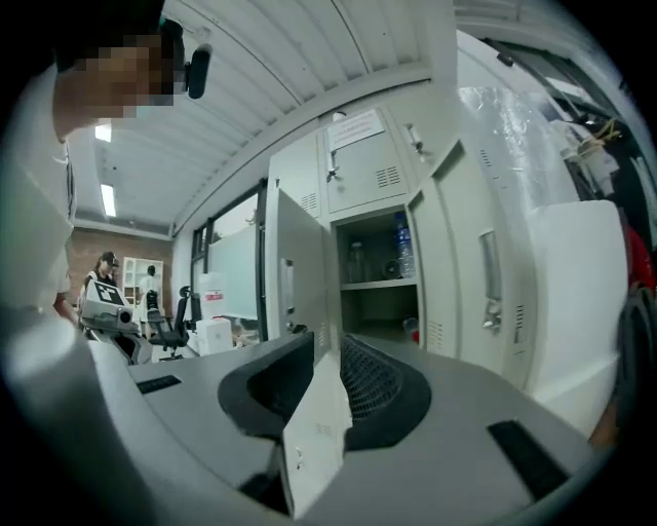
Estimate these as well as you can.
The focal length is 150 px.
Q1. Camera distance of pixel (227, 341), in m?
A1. 1.359

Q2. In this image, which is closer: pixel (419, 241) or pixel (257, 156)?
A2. pixel (419, 241)

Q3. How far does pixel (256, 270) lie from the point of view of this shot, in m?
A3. 1.712

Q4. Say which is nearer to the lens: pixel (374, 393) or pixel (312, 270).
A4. pixel (374, 393)

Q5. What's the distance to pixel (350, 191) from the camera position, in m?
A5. 0.487

